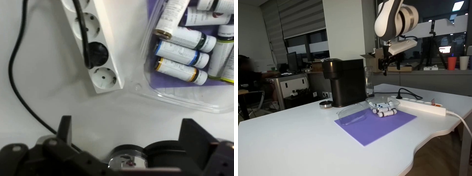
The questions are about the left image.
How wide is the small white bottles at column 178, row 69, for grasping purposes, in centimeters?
2.2 centimeters

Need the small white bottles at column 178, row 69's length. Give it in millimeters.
77 millimeters

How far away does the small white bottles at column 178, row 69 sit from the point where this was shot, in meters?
0.304 meters

